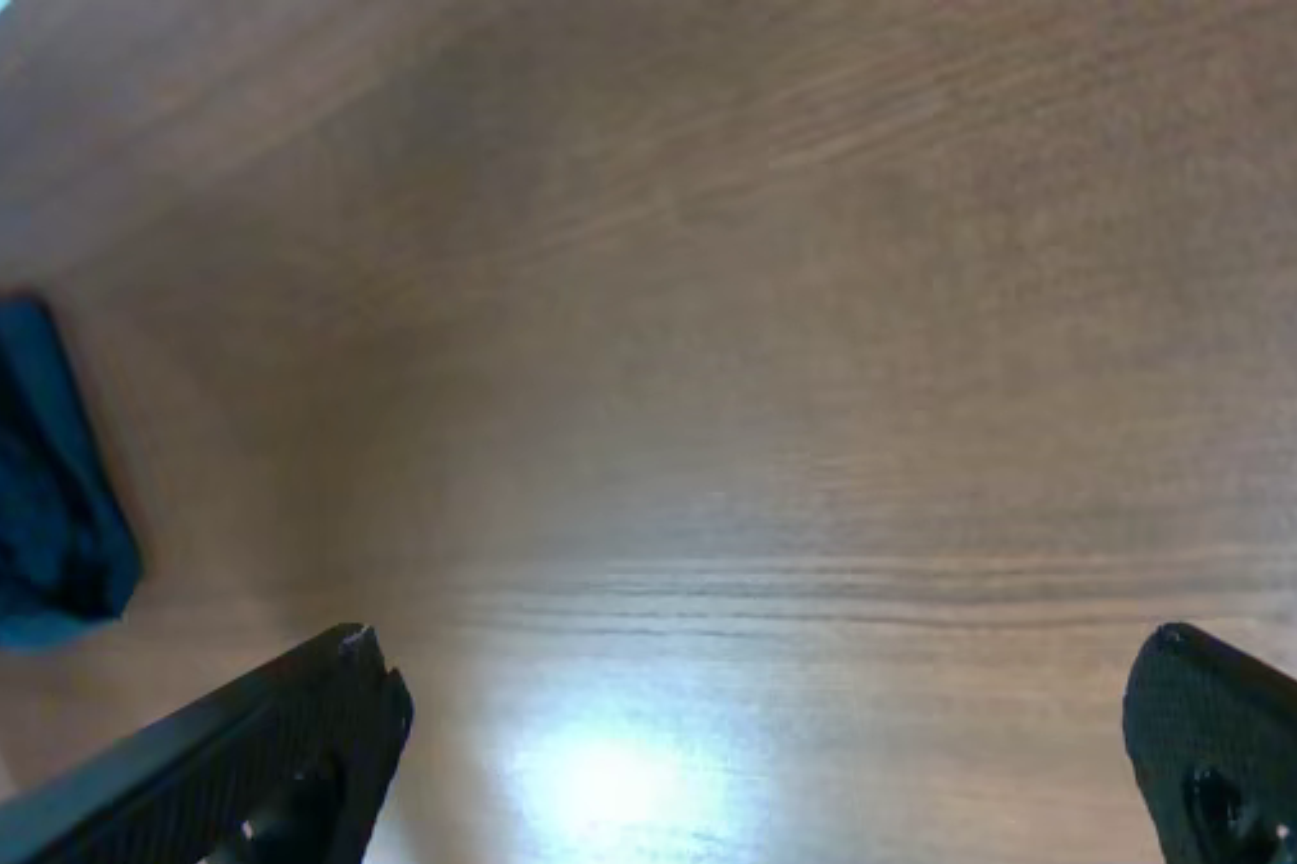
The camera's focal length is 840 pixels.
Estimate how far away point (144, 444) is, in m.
0.565
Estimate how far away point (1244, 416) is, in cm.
25.0
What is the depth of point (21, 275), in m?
0.587
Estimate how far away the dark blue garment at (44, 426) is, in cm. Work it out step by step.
Physical span: about 23.8 cm
Endpoints: (44, 308), (44, 644)
Apparent span = 644 - 308 = 336 px
Distance = focal length * physical span / apparent span = 840 * 23.8 / 336 = 59.5 cm
